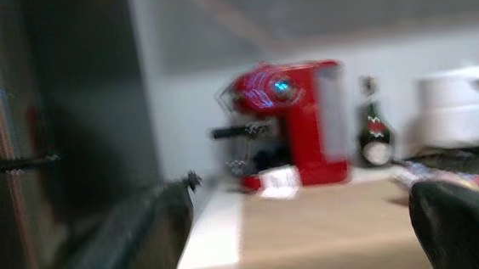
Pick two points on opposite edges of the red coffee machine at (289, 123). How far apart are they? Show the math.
Real span ≈ 30.9 cm
Opposite edges: (212, 131), (344, 119)
Span in pixels = sqrt((344 - 212)^2 + (131 - 119)^2) = 133 px
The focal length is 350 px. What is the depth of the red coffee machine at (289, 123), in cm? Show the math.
Distance from the camera = focal length * real span / span in pixels = 350 * 30.9 / 133 = 81.3 cm
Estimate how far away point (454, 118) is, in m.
0.772
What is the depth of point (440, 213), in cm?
8.4
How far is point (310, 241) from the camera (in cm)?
44.7
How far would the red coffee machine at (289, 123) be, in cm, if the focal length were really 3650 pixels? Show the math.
Distance from the camera = focal length * real span / span in pixels = 3650 * 30.9 / 133 = 848.0 cm
